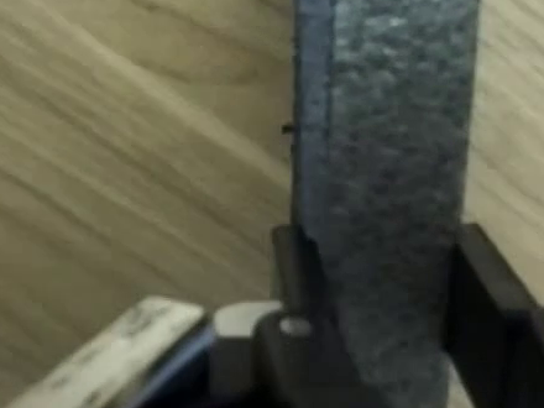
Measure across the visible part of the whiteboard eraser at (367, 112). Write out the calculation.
Physical span ~ 3.1 cm
Edge pixels: (293, 110), (471, 117)
Apparent span = sqrt((471 - 293)**2 + (117 - 110)**2) = 178 px
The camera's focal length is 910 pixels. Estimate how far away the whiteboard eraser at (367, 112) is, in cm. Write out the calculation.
Depth = focal length * physical span / apparent span = 910 * 3.1 / 178 = 15.8 cm
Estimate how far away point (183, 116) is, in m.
0.263
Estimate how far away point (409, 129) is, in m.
0.156
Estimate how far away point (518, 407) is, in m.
0.116
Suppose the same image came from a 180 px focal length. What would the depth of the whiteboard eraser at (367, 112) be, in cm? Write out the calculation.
Depth = focal length * physical span / apparent span = 180 * 3.1 / 178 = 3.1 cm
